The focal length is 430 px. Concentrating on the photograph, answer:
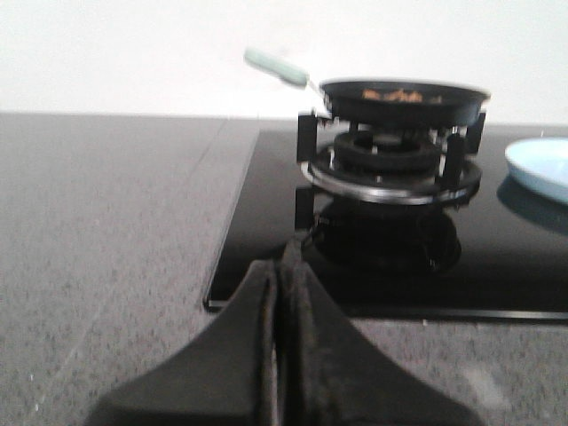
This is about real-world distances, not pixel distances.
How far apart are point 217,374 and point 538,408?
193 millimetres

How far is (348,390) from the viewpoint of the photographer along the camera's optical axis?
0.199 feet

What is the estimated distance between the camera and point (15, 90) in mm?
711

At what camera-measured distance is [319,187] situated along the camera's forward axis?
1.393 ft

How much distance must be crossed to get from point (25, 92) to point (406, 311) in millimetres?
712

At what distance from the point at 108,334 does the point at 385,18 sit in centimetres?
60.0

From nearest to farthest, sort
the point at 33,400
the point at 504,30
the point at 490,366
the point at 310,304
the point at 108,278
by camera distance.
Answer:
1. the point at 310,304
2. the point at 33,400
3. the point at 490,366
4. the point at 108,278
5. the point at 504,30

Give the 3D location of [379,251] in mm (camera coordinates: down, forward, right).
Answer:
(42, 314, 68)

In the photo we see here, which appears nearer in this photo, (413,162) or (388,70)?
(413,162)

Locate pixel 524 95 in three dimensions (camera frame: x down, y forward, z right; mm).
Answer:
(-158, 707, 387)

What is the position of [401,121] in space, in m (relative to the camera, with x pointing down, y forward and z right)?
(-0.062, 0.374, 0.100)

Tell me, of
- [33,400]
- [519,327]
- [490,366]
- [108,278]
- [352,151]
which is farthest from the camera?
[352,151]

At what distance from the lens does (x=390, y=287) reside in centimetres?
27.4

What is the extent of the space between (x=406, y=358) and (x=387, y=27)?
0.567m

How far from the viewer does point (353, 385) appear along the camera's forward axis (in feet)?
0.205

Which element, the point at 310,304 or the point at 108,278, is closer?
the point at 310,304

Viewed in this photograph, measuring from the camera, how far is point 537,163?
0.476 meters

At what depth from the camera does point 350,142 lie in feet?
1.428

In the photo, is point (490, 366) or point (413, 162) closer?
point (490, 366)

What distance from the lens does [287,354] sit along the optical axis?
0.096 meters

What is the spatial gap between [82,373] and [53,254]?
129mm

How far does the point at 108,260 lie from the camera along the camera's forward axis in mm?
303
